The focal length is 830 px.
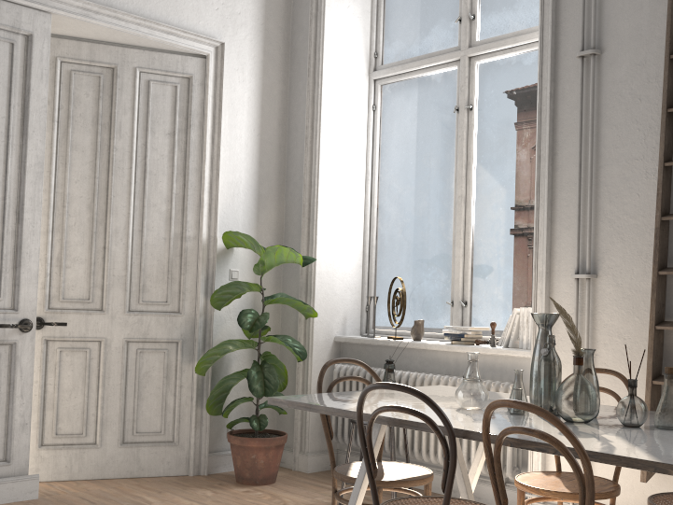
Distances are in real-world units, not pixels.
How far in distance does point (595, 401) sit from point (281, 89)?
3875 mm

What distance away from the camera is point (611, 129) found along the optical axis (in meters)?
4.19

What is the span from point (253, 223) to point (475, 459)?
8.95 feet

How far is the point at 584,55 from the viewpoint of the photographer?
4.29m

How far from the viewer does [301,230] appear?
5.85m

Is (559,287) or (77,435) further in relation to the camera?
(77,435)

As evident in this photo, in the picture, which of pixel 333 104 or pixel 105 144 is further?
pixel 333 104

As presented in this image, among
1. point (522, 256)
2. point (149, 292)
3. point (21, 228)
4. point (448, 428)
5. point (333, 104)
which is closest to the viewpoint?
point (448, 428)

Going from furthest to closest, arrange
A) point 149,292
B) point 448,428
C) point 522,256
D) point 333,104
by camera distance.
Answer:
point 333,104 → point 149,292 → point 522,256 → point 448,428

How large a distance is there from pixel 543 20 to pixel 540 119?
547mm

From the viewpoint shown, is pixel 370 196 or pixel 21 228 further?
pixel 370 196

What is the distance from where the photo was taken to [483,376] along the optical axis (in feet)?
16.4

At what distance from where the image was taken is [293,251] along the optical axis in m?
5.23

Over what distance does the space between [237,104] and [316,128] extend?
576 millimetres

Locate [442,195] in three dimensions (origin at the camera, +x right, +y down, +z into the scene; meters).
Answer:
(0.73, -0.39, 5.64)

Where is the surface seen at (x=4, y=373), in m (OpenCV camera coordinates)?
(-1.87, 0.69, 4.71)

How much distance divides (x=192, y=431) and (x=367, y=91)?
2.75 metres

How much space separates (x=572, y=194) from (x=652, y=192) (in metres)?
0.44

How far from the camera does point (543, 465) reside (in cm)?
432

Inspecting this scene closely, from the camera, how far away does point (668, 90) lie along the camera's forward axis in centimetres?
389

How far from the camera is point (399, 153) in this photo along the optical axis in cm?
597

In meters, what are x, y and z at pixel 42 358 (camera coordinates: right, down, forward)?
(-1.84, 0.67, 5.20)

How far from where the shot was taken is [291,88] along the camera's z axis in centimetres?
611
